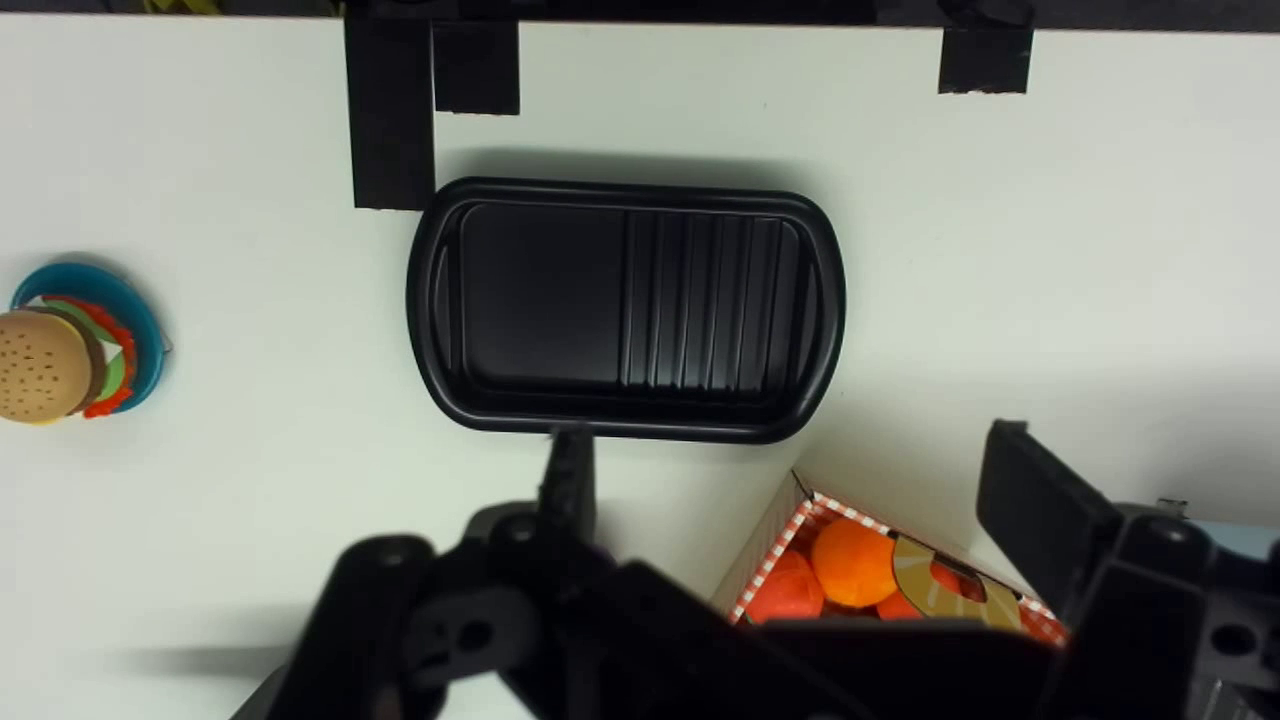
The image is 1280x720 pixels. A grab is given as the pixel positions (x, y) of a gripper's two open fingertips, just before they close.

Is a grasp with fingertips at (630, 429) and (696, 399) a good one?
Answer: No

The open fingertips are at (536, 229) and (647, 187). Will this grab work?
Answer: No

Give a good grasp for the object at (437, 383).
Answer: [[620, 442], [622, 383]]

